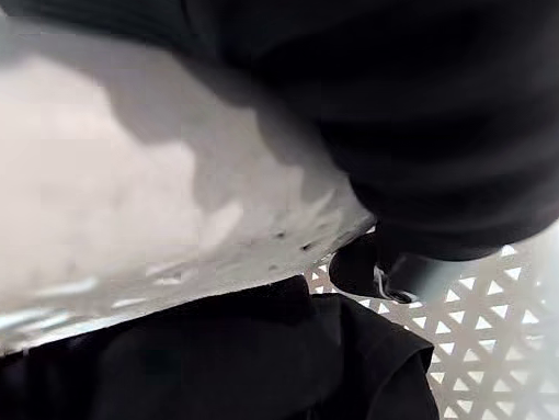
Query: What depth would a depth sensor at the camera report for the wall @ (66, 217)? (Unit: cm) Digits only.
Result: 4.8
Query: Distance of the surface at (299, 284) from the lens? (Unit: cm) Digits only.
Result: 12.8
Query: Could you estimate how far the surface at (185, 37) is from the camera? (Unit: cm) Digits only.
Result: 6.9
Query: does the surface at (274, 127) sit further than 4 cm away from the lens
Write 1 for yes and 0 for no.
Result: 1
